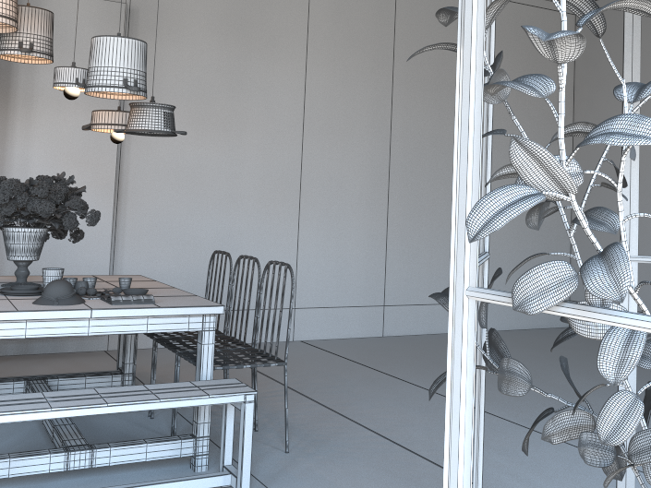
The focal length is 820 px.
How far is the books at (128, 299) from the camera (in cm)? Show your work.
Edges: (103, 299), (154, 299)
Physical size ≈ 25.2 cm
Size in pixels = 154 - 103 = 51 px
Depth = focal length · physical size / size in pixels = 820 · 25.2 / 51 = 405.2 cm
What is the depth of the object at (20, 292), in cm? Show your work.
Edges: (0, 292), (41, 293)
Physical size ≈ 21.2 cm
Size in pixels = √((41 - 0)² + (293 - 292)²) = 41 px
Depth = focal length · physical size / size in pixels = 820 · 21.2 / 41 = 424.0 cm
